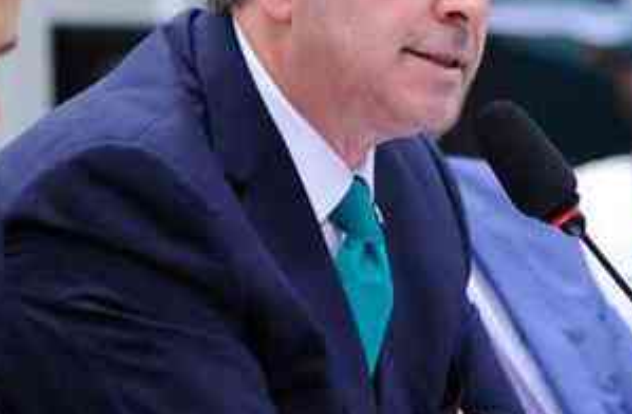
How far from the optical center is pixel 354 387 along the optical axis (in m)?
5.24

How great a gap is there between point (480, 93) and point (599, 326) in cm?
128

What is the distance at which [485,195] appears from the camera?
646 centimetres

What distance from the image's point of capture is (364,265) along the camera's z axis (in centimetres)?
543

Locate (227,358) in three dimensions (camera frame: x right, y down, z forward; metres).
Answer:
(-0.07, 0.12, 4.99)

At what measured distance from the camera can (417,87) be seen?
5.29 meters

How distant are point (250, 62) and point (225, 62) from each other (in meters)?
0.05

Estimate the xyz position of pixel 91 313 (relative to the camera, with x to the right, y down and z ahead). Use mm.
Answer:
(-182, 87, 4986)

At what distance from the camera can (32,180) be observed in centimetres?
500

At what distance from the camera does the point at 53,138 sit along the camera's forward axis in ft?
16.6

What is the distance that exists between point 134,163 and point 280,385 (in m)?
0.27

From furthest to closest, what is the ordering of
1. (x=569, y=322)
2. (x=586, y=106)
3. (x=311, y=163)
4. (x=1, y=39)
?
(x=586, y=106) > (x=569, y=322) > (x=311, y=163) > (x=1, y=39)

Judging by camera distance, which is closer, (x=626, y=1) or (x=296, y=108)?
(x=296, y=108)

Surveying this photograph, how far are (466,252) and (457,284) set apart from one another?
0.40 ft

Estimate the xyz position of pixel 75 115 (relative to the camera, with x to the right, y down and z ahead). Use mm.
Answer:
(-201, -77, 5138)

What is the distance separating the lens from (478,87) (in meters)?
7.60

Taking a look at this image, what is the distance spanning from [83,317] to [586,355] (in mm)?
1309

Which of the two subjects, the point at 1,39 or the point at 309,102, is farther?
the point at 309,102

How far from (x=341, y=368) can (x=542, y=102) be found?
7.34 meters

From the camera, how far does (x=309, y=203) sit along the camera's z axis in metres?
5.25

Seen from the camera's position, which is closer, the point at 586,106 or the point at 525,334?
the point at 525,334

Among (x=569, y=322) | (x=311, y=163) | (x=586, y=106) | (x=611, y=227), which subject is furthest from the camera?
(x=586, y=106)

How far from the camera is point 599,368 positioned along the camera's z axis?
622 centimetres
